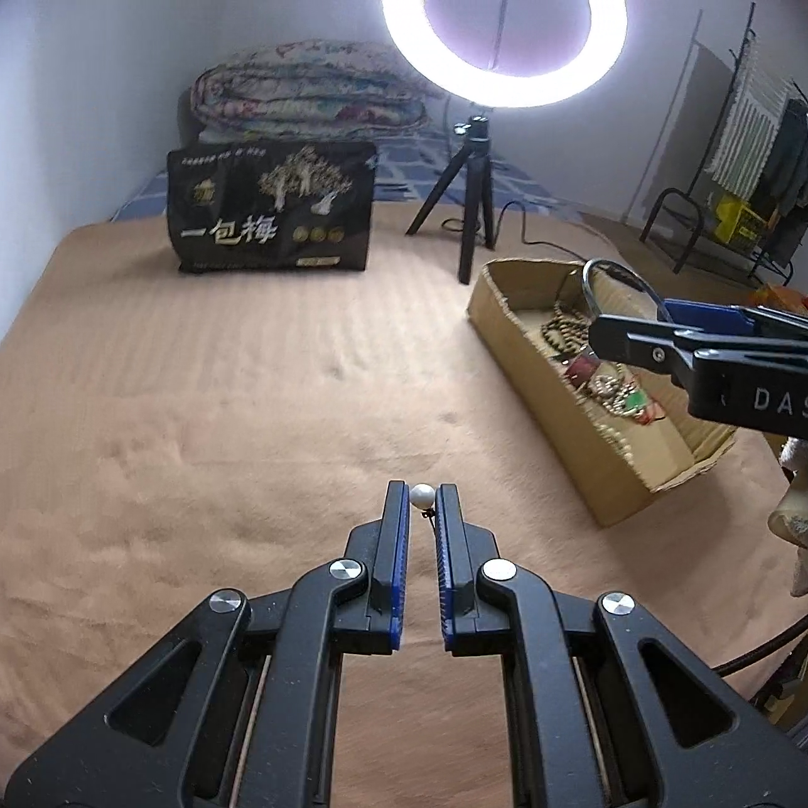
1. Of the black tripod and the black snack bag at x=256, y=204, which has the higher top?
The black tripod.
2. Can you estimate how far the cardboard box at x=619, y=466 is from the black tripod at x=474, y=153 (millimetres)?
369 millimeters.
